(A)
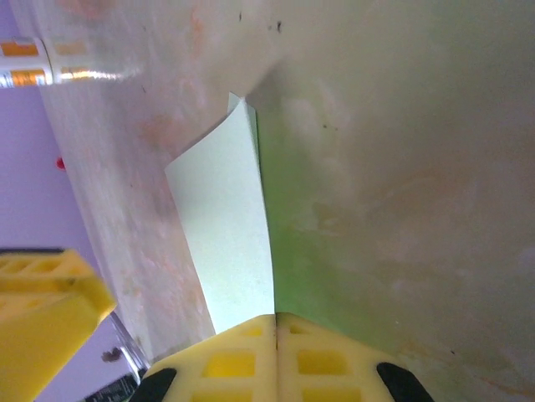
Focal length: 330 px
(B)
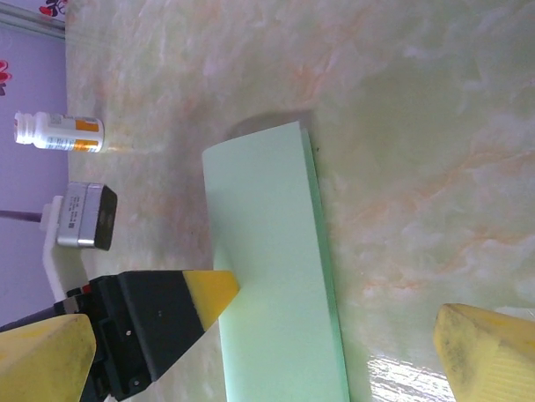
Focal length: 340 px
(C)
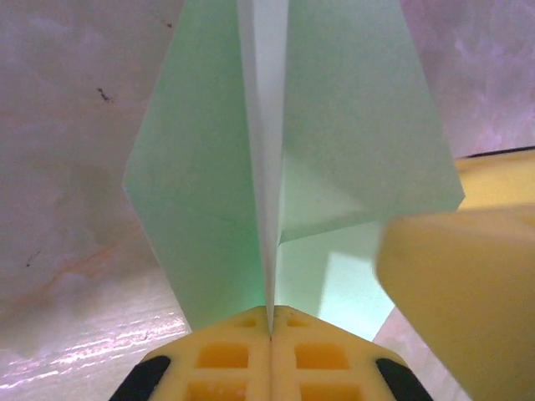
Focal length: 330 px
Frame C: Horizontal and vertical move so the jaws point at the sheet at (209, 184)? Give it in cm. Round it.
left by 2 cm, then up by 2 cm
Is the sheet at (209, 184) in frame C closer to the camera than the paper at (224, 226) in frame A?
yes
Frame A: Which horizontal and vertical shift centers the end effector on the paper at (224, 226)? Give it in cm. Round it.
left by 2 cm, then up by 1 cm
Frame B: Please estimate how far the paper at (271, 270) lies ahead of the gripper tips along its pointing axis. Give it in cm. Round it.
11 cm
